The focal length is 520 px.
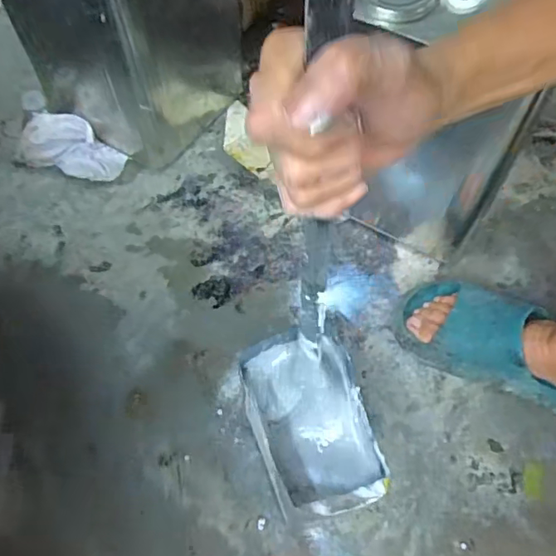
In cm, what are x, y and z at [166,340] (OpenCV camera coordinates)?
(-14.0, 7.9, 65.5)

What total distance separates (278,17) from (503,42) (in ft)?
2.50

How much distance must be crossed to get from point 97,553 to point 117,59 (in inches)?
22.15

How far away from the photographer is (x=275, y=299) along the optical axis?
2.243 feet

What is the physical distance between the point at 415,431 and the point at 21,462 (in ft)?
1.43

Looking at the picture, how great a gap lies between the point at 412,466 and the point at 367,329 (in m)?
0.17

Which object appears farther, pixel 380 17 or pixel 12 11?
pixel 12 11

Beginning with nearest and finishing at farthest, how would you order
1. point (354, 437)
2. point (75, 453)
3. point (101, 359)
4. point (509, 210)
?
point (354, 437) → point (75, 453) → point (101, 359) → point (509, 210)

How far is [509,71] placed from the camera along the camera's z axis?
0.28m

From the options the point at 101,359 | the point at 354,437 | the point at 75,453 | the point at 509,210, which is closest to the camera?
the point at 354,437

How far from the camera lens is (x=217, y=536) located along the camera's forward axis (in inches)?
21.75

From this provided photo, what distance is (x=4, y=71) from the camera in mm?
906

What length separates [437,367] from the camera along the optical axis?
62.7cm

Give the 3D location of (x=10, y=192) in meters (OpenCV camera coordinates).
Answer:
(-0.393, -0.125, 0.766)

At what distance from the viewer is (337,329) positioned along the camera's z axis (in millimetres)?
665

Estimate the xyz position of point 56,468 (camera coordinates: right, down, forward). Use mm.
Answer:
(-239, 205, 562)

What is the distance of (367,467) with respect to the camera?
48.9 centimetres

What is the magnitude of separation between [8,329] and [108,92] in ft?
1.11

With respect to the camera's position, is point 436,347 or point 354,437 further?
point 436,347

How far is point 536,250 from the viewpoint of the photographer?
0.72m

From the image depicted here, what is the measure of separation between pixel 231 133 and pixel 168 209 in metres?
0.17

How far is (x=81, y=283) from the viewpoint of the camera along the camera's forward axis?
27.56 inches
